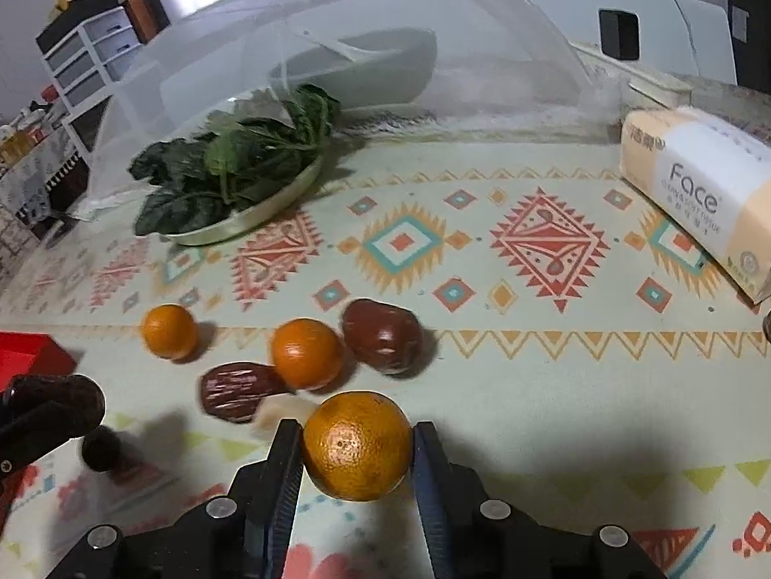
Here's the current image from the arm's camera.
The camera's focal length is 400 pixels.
<question>I'm curious how wide the small orange @ (305, 349) is. I need it in cm.</question>
<answer>It measures about 3 centimetres.</answer>
